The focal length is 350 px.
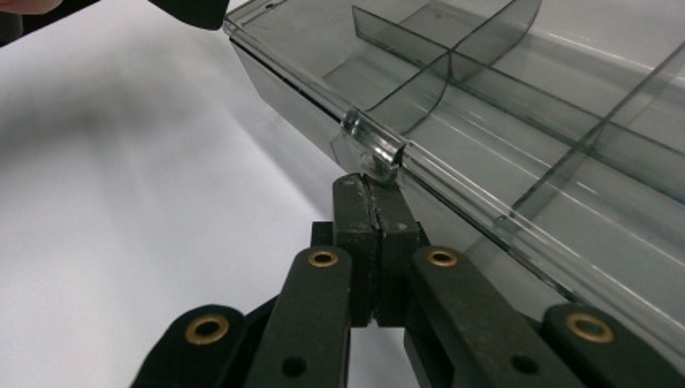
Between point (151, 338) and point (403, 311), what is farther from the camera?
point (151, 338)

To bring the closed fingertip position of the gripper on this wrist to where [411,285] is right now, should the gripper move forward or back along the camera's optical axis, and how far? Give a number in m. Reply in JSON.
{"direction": "back", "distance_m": 0.041}

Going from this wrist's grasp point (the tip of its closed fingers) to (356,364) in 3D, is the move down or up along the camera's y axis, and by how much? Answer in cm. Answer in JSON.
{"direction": "down", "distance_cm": 4.5}

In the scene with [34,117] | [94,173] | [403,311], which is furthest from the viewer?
[34,117]

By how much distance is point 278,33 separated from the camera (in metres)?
0.149

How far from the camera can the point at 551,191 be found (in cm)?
11.6

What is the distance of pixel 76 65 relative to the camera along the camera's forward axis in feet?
0.838

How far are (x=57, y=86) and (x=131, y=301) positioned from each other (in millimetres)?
197

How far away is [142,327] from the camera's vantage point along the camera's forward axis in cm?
12.8

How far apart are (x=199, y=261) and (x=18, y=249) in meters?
0.099

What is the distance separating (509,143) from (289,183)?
8.9 centimetres

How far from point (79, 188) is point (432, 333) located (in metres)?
0.191

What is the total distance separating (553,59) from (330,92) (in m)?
0.112

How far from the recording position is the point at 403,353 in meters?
0.104

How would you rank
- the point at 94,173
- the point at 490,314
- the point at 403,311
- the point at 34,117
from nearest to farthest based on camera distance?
the point at 490,314, the point at 403,311, the point at 94,173, the point at 34,117

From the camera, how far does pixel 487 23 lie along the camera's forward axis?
0.139 meters

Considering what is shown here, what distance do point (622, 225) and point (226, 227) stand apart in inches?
5.52

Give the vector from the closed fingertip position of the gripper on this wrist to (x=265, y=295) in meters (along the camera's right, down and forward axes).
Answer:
(-0.036, 0.029, 0.012)

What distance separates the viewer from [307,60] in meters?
0.168

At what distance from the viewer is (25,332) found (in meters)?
0.138

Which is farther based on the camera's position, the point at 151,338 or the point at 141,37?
the point at 141,37

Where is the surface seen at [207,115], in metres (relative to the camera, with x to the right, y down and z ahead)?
(-0.072, -0.042, 0.189)

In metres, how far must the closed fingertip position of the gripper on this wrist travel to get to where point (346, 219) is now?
0.034

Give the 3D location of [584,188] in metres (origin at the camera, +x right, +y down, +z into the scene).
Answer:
(0.082, -0.002, 0.119)

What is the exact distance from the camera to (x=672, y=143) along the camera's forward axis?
120mm

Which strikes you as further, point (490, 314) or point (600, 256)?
point (600, 256)

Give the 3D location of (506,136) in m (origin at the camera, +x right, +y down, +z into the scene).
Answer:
(0.064, -0.022, 0.136)
